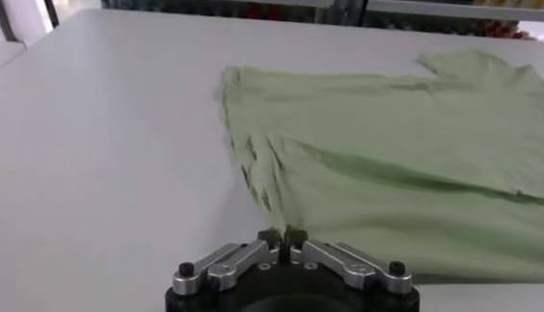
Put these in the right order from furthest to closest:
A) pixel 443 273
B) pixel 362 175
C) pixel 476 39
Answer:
pixel 476 39 > pixel 362 175 > pixel 443 273

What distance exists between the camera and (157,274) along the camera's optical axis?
0.219 m

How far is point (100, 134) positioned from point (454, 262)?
0.349 meters

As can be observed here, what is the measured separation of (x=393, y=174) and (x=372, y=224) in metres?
0.061

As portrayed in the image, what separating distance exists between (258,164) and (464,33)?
58.25 inches

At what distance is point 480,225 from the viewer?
27.1 centimetres

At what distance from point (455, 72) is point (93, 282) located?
560 mm

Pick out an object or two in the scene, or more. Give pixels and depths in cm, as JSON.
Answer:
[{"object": "shirt", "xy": [407, 169], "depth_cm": 30.4}]

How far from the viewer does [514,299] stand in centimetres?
23.6

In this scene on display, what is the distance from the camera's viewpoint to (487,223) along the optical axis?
10.70 inches

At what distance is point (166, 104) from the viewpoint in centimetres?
37.7

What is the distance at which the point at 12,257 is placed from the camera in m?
0.215

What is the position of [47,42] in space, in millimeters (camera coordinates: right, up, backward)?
(-337, 170, -464)

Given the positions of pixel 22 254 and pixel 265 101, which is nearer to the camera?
pixel 22 254

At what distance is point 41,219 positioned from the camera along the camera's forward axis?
0.242 m

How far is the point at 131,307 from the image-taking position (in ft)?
0.662

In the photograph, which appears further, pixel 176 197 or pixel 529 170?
pixel 529 170

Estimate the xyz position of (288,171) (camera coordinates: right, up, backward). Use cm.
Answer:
(1.5, -1.5, -29.5)
